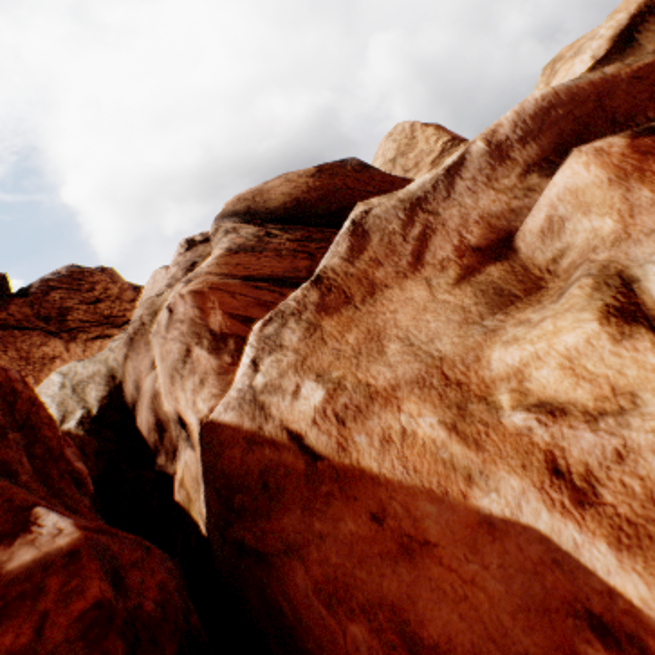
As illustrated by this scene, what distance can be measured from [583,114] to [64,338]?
3600cm

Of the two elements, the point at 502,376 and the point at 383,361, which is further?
the point at 383,361

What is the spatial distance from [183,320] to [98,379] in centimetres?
568

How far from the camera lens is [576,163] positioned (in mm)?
5380

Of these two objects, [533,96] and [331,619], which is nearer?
[331,619]

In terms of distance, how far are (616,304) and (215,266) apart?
8.78 meters

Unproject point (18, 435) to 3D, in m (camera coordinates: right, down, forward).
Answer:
(-3.52, 1.19, 7.00)

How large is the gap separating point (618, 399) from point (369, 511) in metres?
2.34

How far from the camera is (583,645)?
417cm

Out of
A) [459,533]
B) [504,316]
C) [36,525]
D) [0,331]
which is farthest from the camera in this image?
[0,331]

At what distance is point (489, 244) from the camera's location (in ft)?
20.6

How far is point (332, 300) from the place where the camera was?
701 cm

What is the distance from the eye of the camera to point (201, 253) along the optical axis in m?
17.7

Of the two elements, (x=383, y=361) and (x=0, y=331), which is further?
(x=0, y=331)

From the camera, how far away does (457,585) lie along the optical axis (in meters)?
4.74

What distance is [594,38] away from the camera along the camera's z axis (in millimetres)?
6626

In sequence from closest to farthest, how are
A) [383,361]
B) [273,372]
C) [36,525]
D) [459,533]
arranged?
[36,525] < [459,533] < [383,361] < [273,372]

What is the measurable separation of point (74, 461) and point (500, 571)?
6.46 metres

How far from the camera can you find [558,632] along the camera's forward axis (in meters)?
4.31

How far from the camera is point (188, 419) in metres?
10.2

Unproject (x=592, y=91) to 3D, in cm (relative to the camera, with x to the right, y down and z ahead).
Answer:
(284, -253, 578)

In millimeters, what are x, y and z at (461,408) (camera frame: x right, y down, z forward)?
(1225, 711, 5317)

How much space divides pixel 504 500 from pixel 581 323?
1.65 meters
